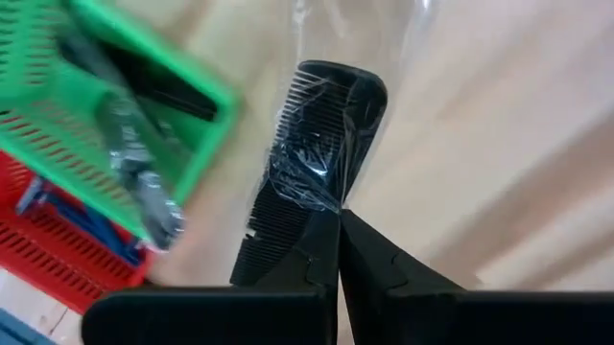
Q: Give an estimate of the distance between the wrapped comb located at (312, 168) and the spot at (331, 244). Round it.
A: 0.04 meters.
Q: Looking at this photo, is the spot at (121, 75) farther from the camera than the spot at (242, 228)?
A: No.
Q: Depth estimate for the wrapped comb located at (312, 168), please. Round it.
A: 0.11 meters.
